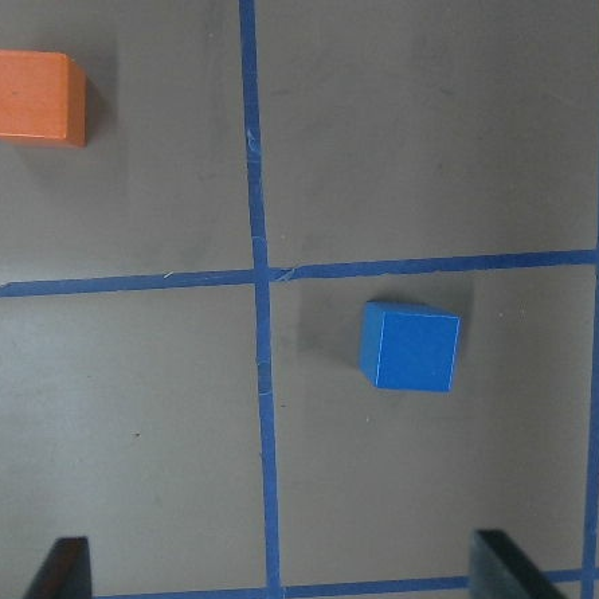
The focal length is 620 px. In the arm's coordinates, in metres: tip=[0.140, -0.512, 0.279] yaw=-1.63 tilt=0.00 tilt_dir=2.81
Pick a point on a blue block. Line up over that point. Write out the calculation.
Blue block: at (407, 339)
Where the gripper would land: (248, 367)
Gap right in the image ≈ 0.097 m
Gap up in the image ≈ 0.025 m
Image right, in the arm's axes = (cos(yaw), sin(yaw)) = (cos(-1.63), sin(-1.63)) = (-0.059, -0.998)
Image up, in the arm's axes = (-sin(yaw), cos(yaw)) = (0.998, -0.059)
Move = gap right * image right + gap up * image up = 0.097 * (-0.059, -0.998) + 0.025 * (0.998, -0.059) = (0.019, -0.098) m
New position = tip + move = (0.140, -0.512) + (0.019, -0.098) = (0.159, -0.610) m
Length of the move = sqrt(0.019^2 + (-0.098)^2) = 0.100 m
Lined up before moving (within 0.02 m)? 0.100 >= 0.02, so no
